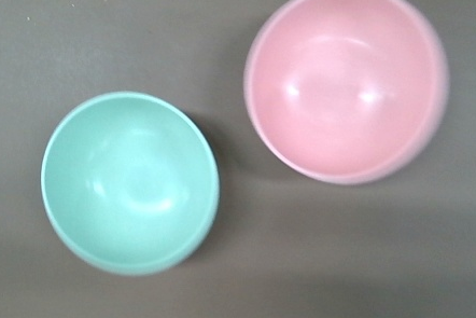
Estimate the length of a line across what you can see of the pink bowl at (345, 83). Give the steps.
Actual size ≈ 13.7 cm
Opposite edges: (275, 154), (417, 12)
Size in the image = √((417 - 275)² + (154 - 12)²) = 201 px
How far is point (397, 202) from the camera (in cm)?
34.9
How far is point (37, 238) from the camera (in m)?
0.381
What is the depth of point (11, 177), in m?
0.377
